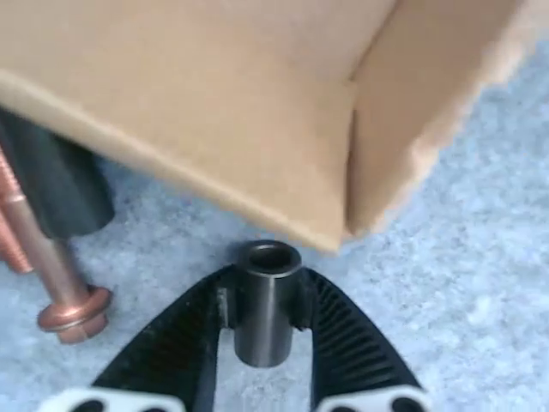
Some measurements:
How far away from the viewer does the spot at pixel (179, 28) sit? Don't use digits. seven centimetres
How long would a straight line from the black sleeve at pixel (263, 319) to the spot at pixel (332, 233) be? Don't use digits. six centimetres
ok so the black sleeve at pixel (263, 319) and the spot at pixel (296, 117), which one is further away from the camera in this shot the black sleeve at pixel (263, 319)
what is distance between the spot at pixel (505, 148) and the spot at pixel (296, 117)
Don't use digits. six centimetres
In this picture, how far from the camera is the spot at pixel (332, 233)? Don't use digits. five centimetres
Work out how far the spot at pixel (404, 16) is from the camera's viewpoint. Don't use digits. eight centimetres
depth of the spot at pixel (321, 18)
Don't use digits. nine centimetres
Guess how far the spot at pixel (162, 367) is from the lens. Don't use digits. eight centimetres
